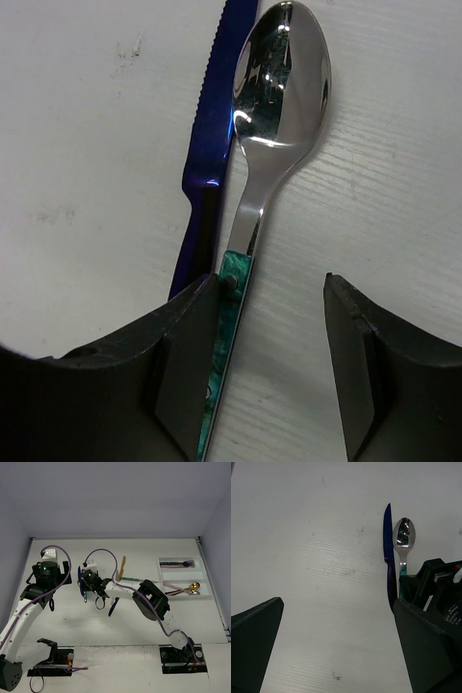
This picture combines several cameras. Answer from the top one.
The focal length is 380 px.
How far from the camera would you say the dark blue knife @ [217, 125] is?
~164 millimeters
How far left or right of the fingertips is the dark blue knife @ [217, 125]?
23 millimeters to the left
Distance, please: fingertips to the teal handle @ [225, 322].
~26 millimeters
